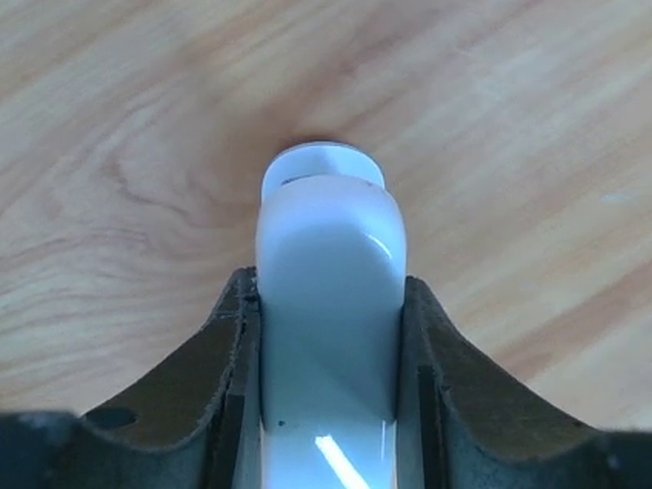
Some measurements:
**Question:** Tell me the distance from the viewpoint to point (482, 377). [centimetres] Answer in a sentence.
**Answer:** I'd estimate 9.0cm.

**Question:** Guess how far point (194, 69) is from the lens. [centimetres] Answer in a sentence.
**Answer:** I'd say 15.8cm.

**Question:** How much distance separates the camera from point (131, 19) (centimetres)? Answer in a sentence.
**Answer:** The camera is 15.2cm from point (131, 19).

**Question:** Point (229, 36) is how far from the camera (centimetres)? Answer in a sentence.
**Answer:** Its depth is about 15.6cm.

